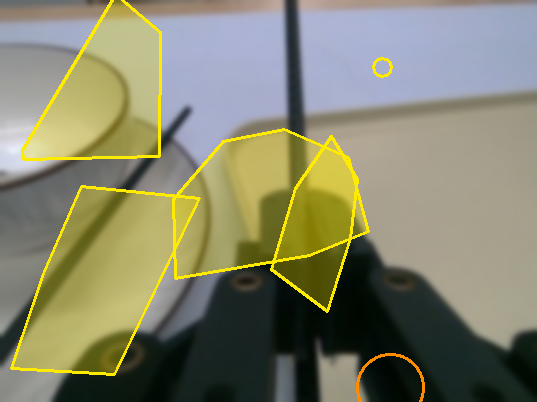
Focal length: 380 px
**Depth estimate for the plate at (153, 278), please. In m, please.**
0.177 m.

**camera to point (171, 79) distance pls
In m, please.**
0.311 m.

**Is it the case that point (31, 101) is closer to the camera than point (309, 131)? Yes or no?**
Yes.

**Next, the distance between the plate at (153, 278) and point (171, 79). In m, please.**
0.194 m.

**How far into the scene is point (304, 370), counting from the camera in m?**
0.079 m.

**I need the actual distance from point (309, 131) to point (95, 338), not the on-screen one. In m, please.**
0.189 m.

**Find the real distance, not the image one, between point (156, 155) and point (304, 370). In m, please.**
0.148 m.

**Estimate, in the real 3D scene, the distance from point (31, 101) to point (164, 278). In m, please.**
0.121 m.

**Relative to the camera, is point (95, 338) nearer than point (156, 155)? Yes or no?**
Yes.

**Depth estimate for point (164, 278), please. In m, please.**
0.175 m.

